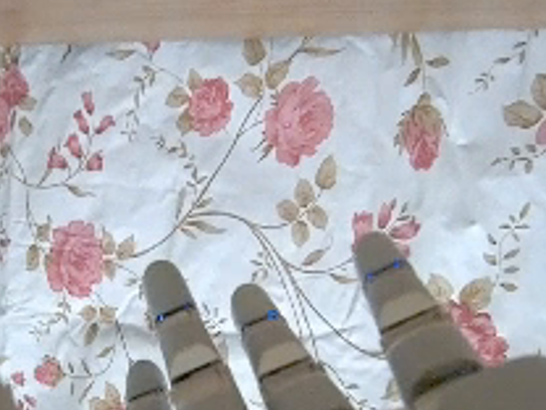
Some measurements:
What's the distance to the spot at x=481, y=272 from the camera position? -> Roughly 46.3 centimeters
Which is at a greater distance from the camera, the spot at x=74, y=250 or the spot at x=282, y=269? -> The spot at x=74, y=250
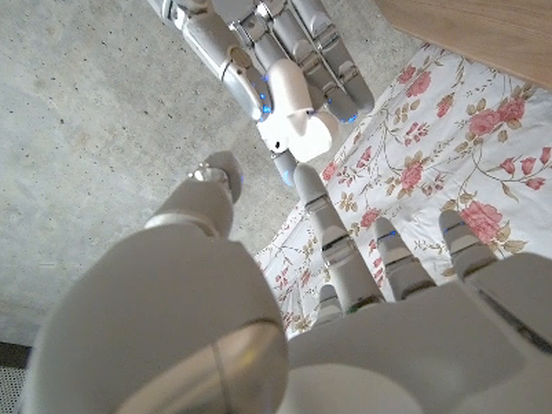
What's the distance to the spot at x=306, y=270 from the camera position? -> Roughly 78.7 centimeters
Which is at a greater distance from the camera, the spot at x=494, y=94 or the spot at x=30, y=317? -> The spot at x=30, y=317
